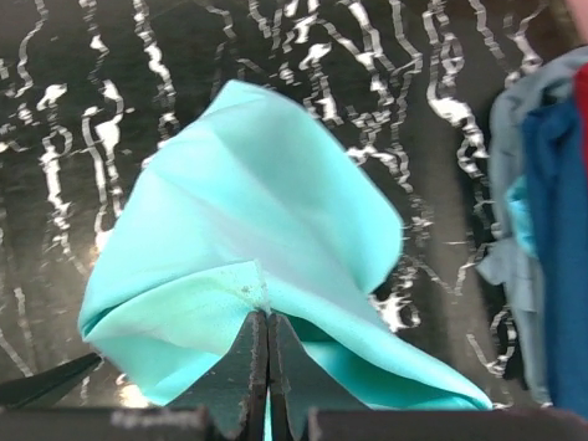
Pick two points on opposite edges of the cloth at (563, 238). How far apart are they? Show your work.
Real size ~ 20.2 cm
Edges: (548, 106), (585, 418)
Size in pixels = sqrt((585 - 548)**2 + (418 - 106)**2) = 314 px
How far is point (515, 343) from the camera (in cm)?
36.3
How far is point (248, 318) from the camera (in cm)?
13.9
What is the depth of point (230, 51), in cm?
34.1
